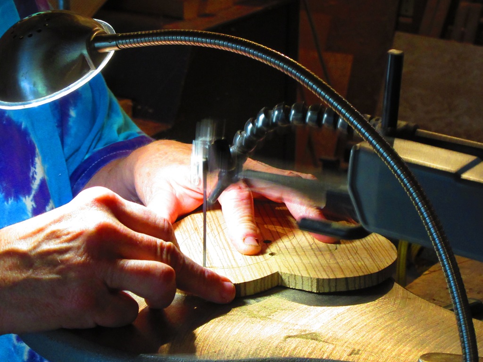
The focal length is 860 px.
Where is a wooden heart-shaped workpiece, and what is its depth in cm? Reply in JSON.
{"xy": [286, 254], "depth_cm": 68.9}
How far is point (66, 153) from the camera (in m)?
0.85
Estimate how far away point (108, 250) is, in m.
0.61
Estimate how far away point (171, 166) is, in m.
0.79
